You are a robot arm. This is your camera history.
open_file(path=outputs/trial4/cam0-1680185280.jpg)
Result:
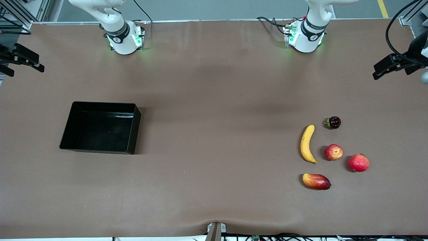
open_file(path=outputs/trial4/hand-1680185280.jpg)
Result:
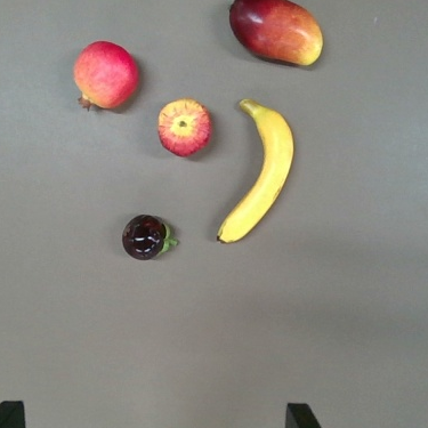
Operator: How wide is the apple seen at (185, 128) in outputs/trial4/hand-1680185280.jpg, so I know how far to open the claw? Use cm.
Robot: 6.7
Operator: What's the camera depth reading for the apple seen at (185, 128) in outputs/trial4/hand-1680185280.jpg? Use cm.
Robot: 54.7
